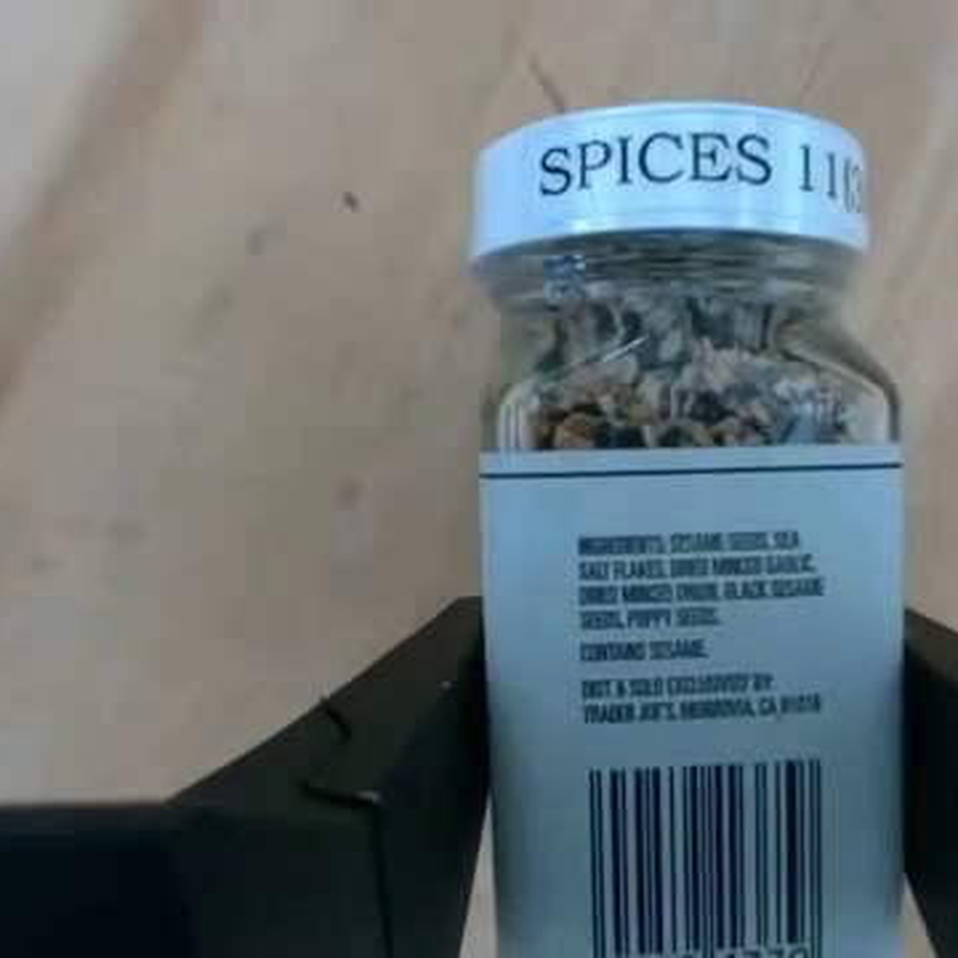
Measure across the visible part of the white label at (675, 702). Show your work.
True span ≈ 3.9 cm
Edge pixels: (490, 702), (898, 702)
Span in the image = 898 - 490 = 408 px
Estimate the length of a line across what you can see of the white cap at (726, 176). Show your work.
True span ≈ 4.0 cm
Edge pixels: (478, 182), (867, 174)
Span in the image = √((867 - 478)² + (182 - 174)²) = 389 px
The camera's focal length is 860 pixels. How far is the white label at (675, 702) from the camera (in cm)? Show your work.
Depth = focal length · true span / span in the image = 860 · 3.9 / 408 = 8.2 cm
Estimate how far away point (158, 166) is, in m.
0.137
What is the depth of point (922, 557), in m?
0.154
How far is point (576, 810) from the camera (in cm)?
8.0
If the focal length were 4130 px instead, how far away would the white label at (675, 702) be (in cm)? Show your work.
Depth = focal length · true span / span in the image = 4130 · 3.9 / 408 = 39.5 cm
